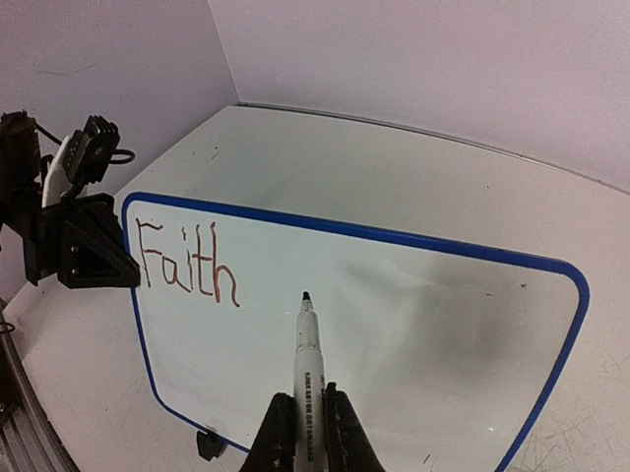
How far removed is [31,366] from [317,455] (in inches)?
21.01

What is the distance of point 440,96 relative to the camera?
1.753ft

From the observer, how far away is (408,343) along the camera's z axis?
16.2 cm

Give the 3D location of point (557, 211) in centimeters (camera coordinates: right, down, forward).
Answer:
(34.8, -3.5, 38.4)

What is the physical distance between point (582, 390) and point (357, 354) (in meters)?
0.261

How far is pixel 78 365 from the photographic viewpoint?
36.1cm

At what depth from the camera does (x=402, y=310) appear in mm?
159

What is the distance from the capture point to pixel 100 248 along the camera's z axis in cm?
23.6

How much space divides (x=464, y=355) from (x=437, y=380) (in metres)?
0.021

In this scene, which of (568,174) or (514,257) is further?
(568,174)

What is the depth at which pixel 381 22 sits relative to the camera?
1.620ft

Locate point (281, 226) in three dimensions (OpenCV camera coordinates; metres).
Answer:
(-0.014, -0.005, 0.176)

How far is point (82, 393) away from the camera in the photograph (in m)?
0.332

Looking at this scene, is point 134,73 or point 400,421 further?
point 134,73

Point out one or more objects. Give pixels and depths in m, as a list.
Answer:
- white marker pen [306,359]: 0.105 m

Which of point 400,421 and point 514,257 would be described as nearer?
point 514,257

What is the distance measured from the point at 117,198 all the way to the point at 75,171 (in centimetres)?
45.4

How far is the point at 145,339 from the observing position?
264 mm
